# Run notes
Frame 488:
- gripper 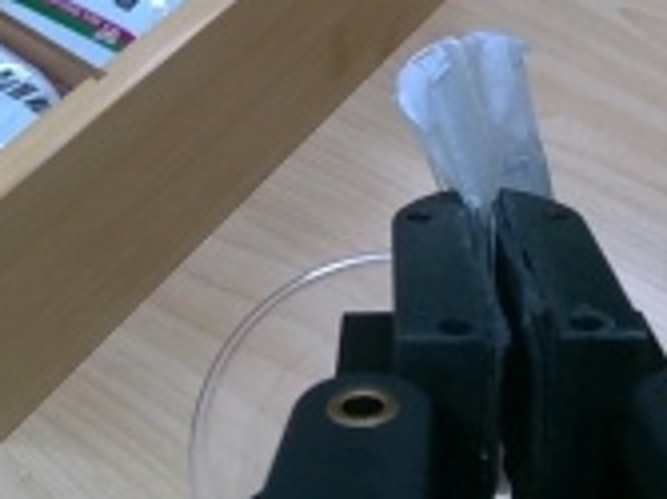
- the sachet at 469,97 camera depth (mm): 107
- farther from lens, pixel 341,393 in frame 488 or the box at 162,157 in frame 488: box at 162,157 in frame 488
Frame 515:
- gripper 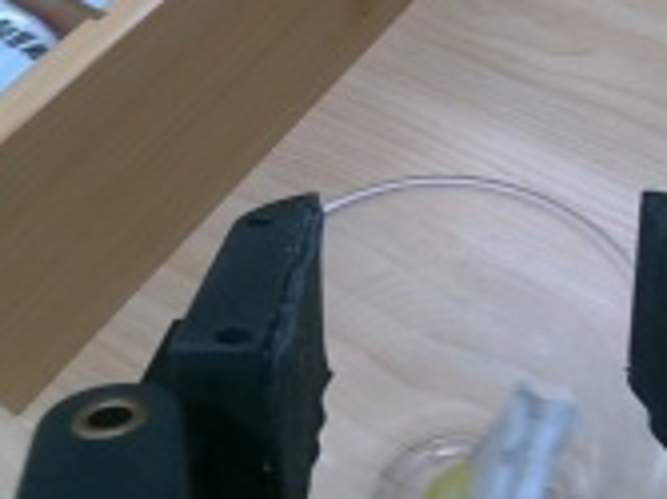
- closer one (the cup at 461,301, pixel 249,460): pixel 249,460
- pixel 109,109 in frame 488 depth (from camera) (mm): 220
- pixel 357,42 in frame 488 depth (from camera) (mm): 298
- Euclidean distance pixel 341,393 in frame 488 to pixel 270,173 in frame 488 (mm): 227
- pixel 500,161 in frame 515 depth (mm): 258
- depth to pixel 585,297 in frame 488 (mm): 80
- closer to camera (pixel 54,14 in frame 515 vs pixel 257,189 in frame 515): pixel 54,14 in frame 515
